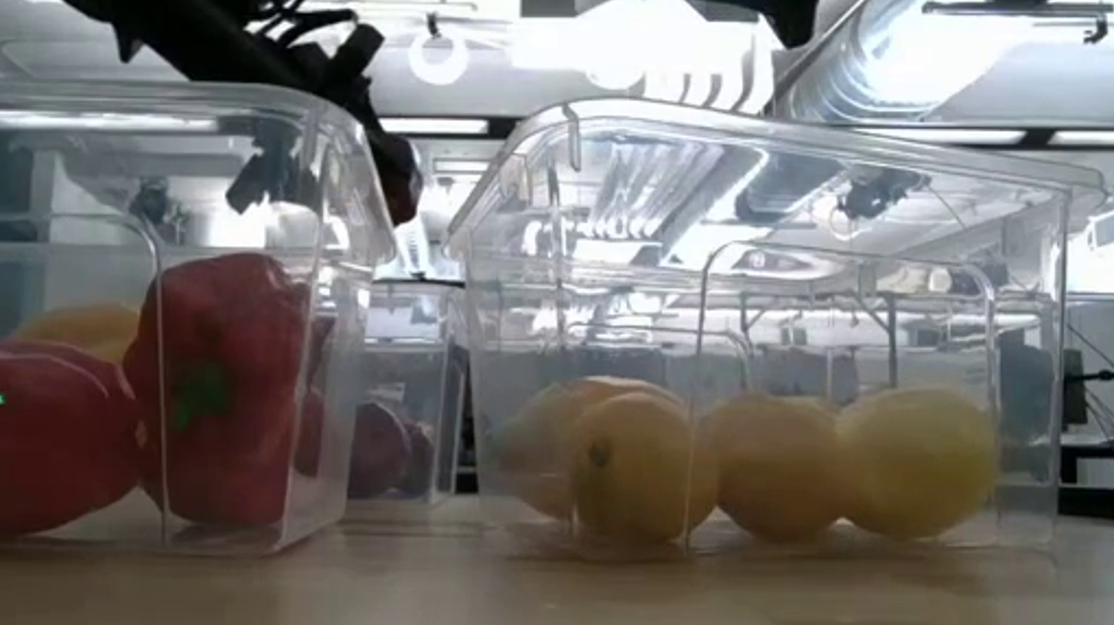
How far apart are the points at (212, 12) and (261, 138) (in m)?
0.09
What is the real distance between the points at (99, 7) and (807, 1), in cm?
49.8
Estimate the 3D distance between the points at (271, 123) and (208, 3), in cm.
8.7
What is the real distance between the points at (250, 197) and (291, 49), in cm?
11.8
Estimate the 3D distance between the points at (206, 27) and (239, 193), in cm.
12.3
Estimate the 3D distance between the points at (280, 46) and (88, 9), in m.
0.13
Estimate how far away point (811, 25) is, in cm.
50.8
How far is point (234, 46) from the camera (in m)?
0.51
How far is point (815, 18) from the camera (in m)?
0.51
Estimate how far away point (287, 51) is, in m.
0.55
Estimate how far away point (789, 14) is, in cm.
50.1
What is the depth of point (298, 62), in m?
0.55
